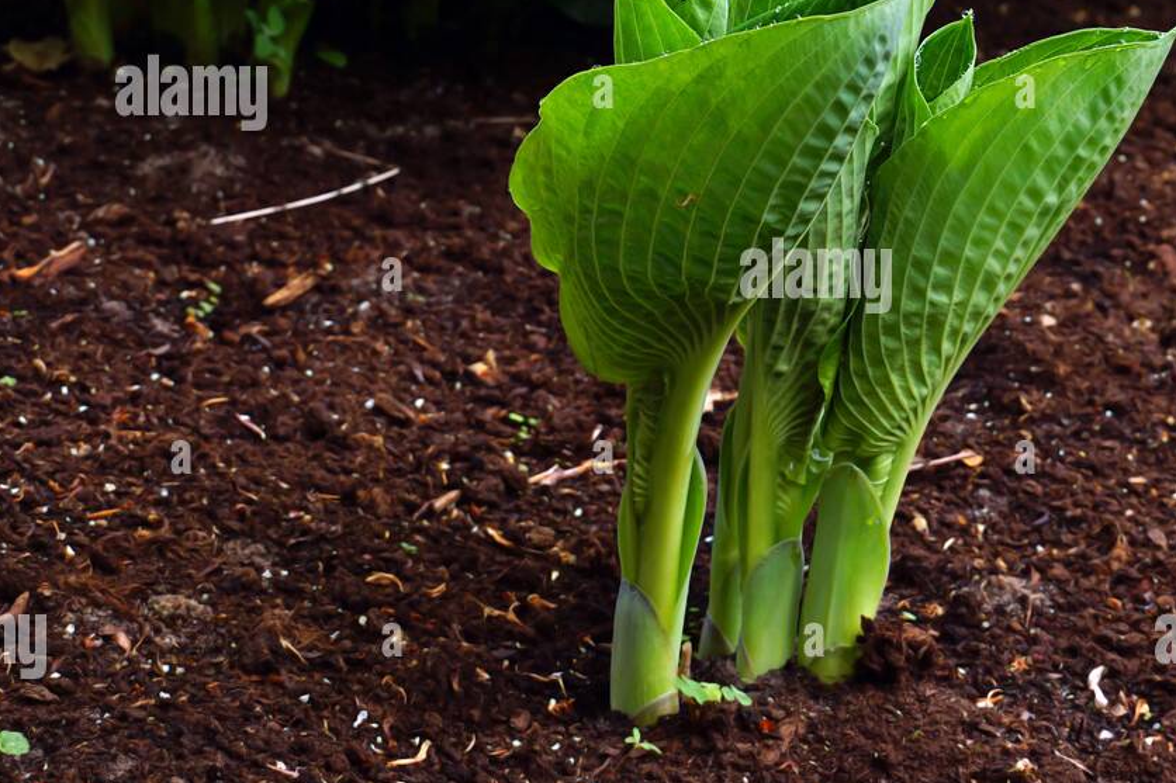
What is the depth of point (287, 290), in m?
2.309
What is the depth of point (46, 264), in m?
2.287
